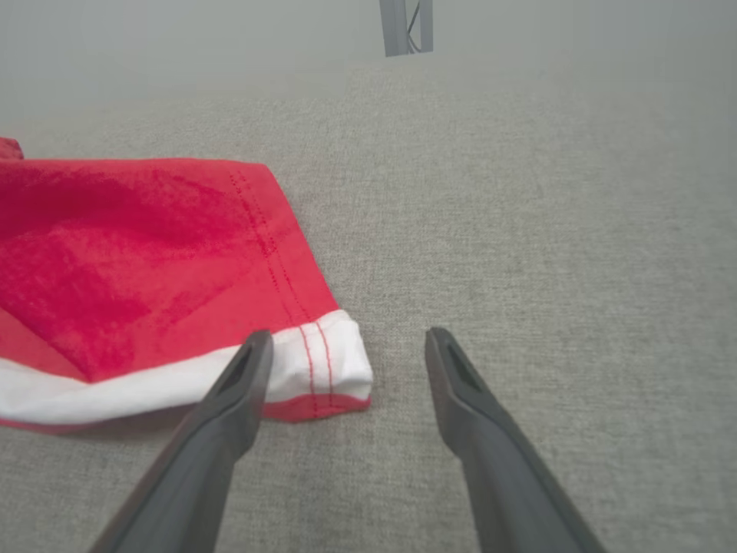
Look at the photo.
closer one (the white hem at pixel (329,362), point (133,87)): The white hem at pixel (329,362)
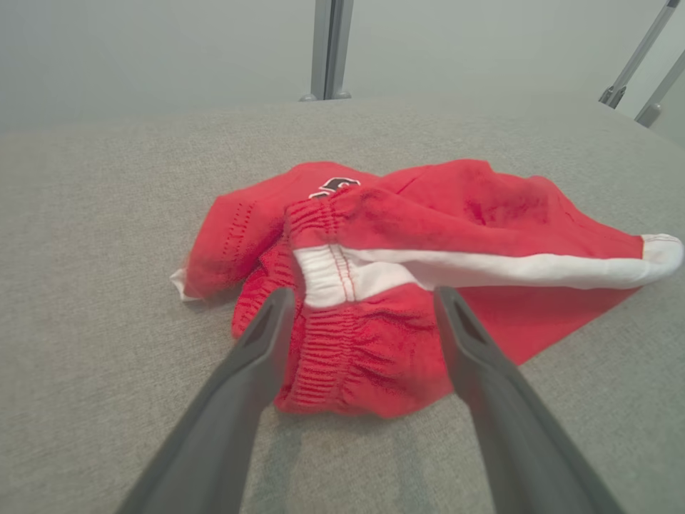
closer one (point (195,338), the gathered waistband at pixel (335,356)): The gathered waistband at pixel (335,356)
